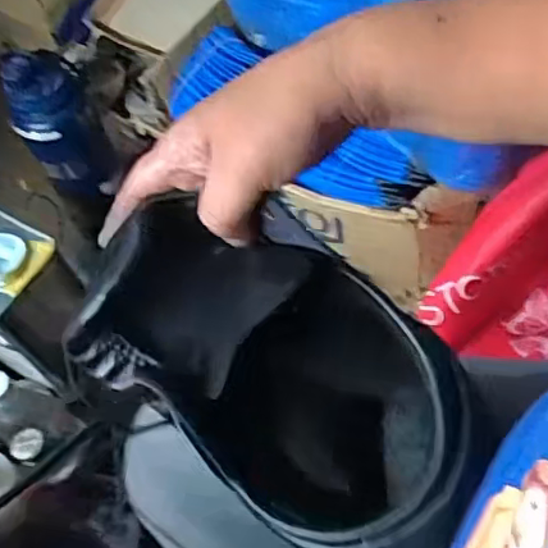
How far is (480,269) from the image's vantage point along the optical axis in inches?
27.01

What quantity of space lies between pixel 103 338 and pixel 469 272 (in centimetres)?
43.0

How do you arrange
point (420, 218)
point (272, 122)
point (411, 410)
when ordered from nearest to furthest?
point (272, 122), point (411, 410), point (420, 218)

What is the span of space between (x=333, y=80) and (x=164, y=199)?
0.11 metres

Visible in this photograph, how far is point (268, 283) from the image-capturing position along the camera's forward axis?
0.34m

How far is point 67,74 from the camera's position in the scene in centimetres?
81.5

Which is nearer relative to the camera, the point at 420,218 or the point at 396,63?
the point at 396,63

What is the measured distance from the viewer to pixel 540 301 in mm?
743

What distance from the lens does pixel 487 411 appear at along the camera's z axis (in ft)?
1.22

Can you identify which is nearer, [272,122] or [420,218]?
[272,122]

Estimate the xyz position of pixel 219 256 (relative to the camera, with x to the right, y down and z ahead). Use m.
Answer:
(-0.026, -0.008, 0.355)

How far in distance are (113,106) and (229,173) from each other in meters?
0.66

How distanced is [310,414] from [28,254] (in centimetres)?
48.1

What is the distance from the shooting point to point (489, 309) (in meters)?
0.72

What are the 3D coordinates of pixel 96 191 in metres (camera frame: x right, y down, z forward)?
(-0.216, -0.101, 0.904)

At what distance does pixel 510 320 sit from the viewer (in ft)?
2.51

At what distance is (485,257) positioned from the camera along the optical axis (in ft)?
2.21

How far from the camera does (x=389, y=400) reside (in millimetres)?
356

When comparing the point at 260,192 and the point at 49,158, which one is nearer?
the point at 260,192

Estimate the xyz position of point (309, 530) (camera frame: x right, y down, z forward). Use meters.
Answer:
(0.015, 0.111, 0.317)

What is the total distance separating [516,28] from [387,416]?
0.19 metres

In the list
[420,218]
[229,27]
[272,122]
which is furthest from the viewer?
[229,27]
